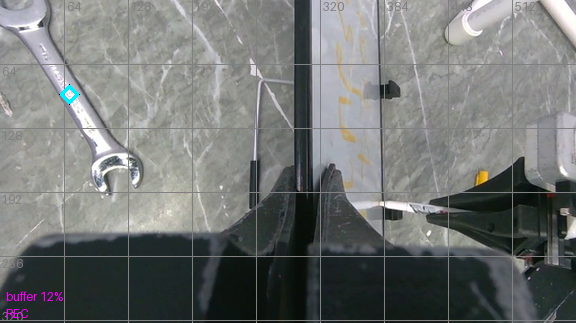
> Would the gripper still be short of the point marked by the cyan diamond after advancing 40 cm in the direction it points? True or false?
False.
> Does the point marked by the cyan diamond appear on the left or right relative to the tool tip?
I'm going with left.
